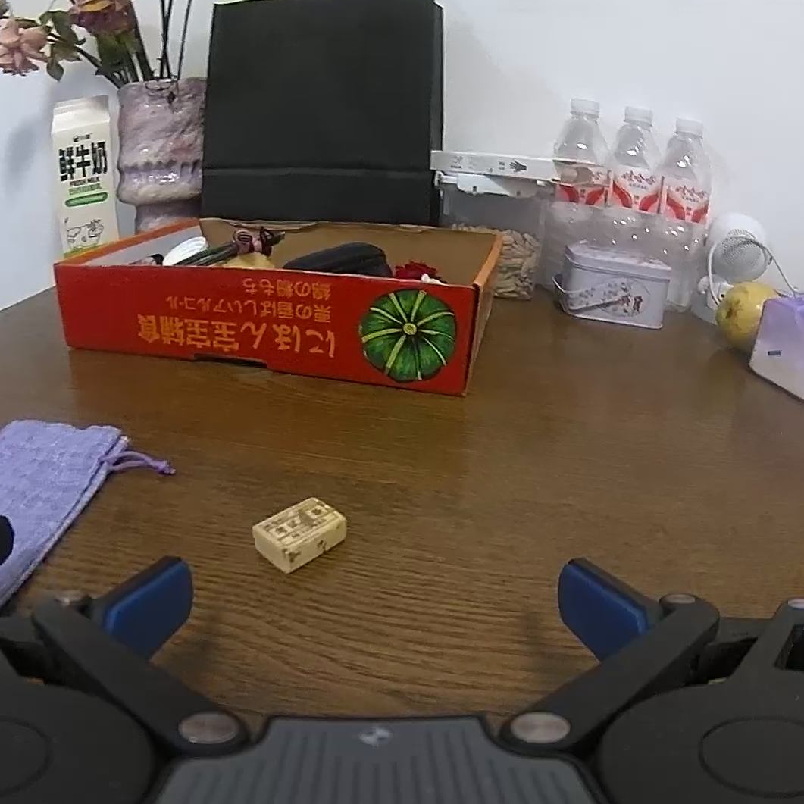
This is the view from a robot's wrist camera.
1. Which is at less depth: the small cream eraser-like block at (298, 534) or the box at (336, 326)?
The small cream eraser-like block.
2. Estimate the real-world distance between the box at (336, 326) and the small cream eraser-like block at (298, 534). (Unit: cm) No need to be exact.
17 centimetres.
3. Sanity check: how long is the small cream eraser-like block at (298, 534) really? (Unit: cm) No need to be exact.
3 centimetres.
